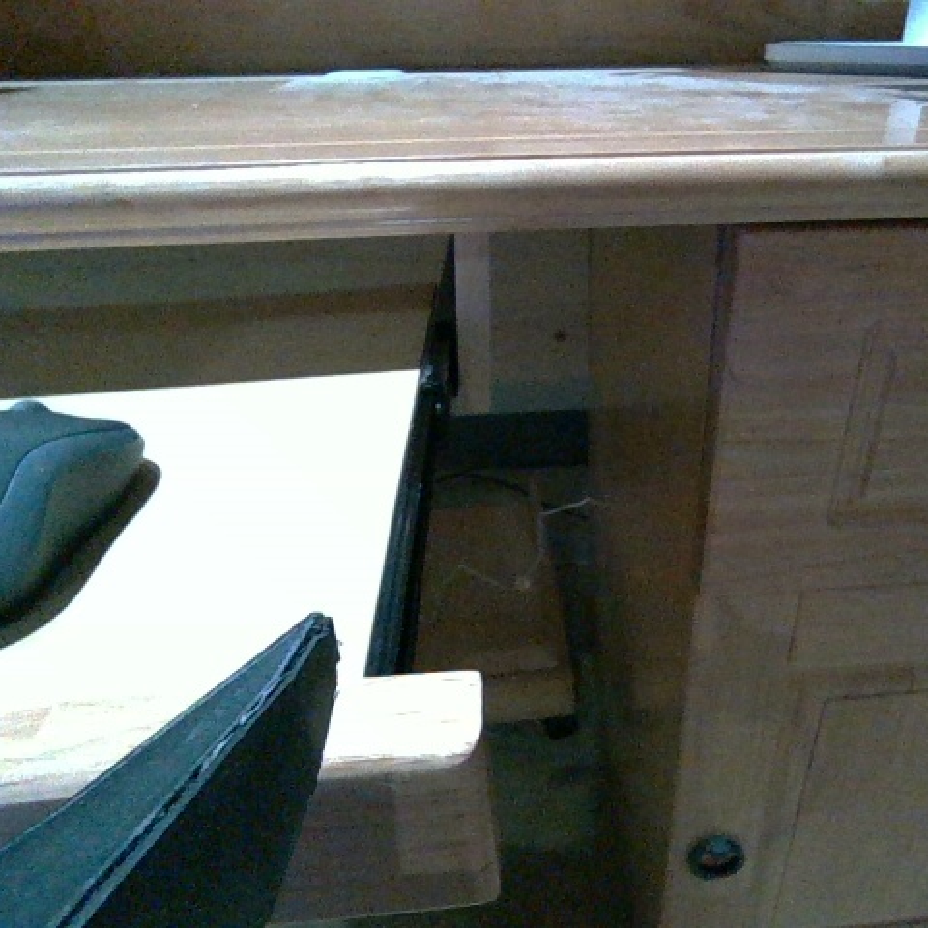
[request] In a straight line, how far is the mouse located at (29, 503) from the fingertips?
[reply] 176 mm
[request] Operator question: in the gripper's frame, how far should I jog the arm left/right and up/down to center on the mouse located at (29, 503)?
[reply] 149 mm left, 34 mm down
